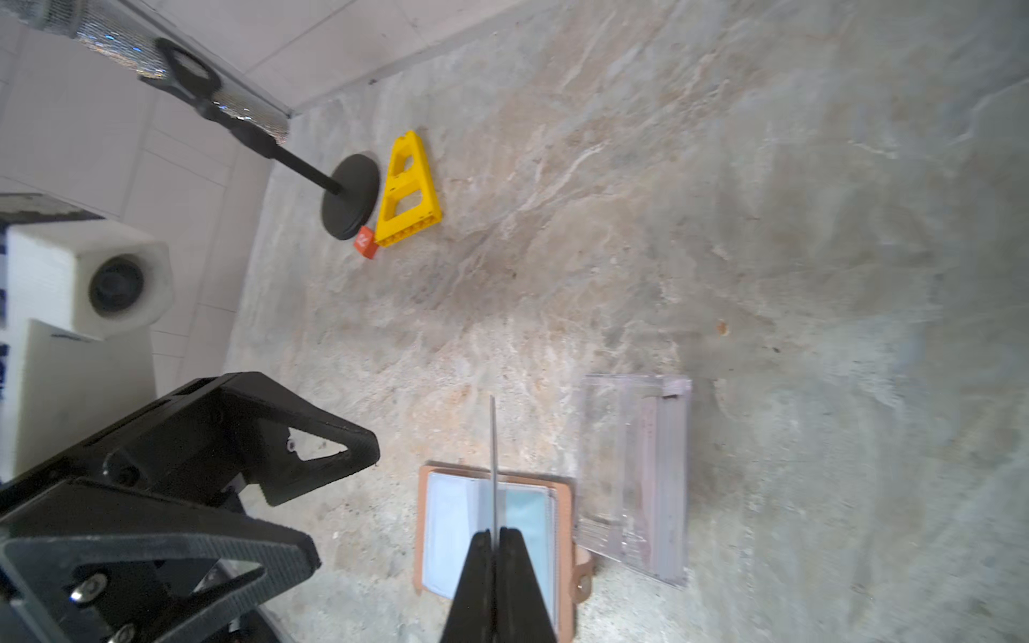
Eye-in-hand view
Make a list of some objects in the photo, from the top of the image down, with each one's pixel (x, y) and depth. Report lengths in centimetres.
1. yellow plastic triangle: [408, 172]; 44.6 cm
2. black stand: [349, 200]; 50.7 cm
3. small red cube: [364, 243]; 47.1 cm
4. brown framed white box: [574, 567]; 27.6 cm

